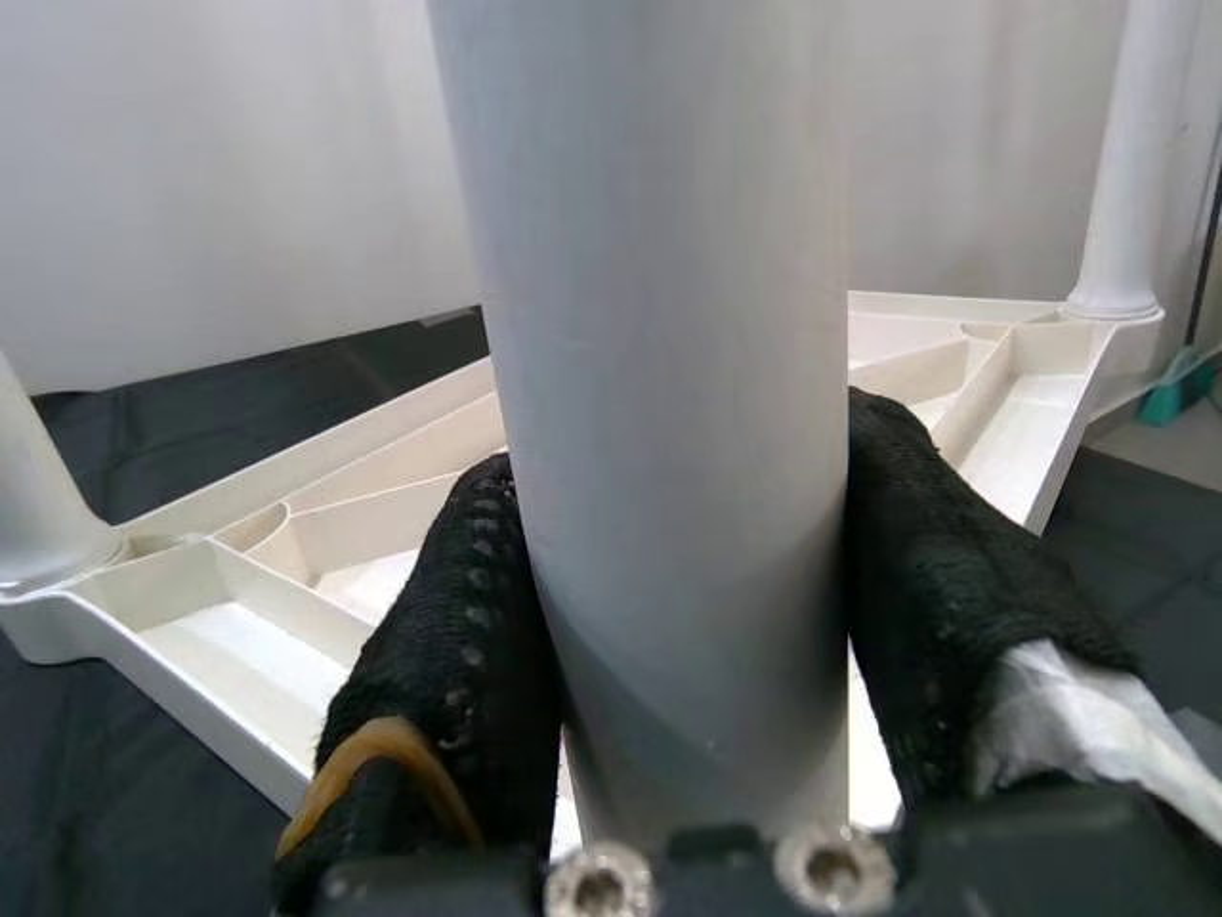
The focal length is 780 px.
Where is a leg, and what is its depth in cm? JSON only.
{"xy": [650, 383], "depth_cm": 6.0}
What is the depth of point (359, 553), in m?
0.328
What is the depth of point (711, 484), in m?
0.063
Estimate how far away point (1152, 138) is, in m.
0.393
